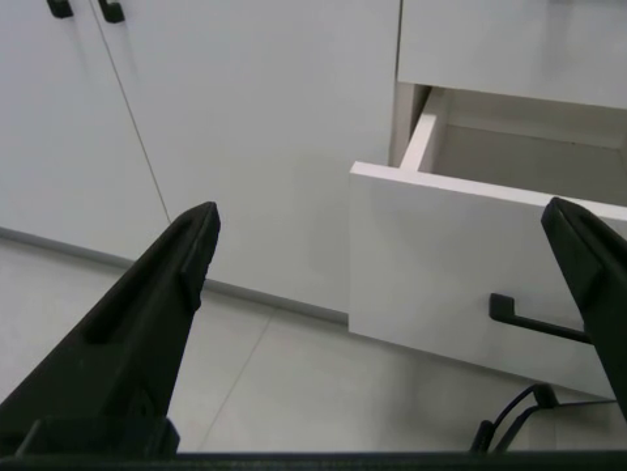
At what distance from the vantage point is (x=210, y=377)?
808 mm

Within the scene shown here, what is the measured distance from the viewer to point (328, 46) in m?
0.470

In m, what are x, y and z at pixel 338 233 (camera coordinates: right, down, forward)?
(0.038, -0.002, 0.641)

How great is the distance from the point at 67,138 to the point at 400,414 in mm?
726

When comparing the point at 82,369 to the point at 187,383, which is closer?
the point at 82,369

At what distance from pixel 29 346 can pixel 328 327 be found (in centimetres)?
61.2

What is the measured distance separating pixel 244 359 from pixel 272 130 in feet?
1.520

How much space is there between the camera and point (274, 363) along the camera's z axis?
81.3 centimetres

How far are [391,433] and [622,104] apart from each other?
59.4 centimetres

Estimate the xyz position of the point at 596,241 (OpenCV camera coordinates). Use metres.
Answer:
(0.071, 0.001, 0.100)

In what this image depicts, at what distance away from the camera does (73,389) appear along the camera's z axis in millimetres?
72

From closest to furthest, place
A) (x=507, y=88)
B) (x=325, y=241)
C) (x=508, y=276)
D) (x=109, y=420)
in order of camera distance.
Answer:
(x=109, y=420), (x=508, y=276), (x=507, y=88), (x=325, y=241)

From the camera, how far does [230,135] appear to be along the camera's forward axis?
596mm

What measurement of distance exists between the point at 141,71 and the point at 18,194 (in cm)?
48.2

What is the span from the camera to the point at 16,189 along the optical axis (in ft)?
2.856

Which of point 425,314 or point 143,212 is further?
point 143,212

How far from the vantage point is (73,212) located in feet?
2.799

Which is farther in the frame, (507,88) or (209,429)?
(209,429)

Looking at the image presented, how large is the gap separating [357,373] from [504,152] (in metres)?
0.467

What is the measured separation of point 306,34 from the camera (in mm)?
471

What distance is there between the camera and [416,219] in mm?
329

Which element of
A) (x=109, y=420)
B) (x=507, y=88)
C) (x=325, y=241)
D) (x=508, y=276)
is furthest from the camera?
(x=325, y=241)

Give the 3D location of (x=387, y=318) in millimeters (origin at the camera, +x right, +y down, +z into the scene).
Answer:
(75, 85, 425)
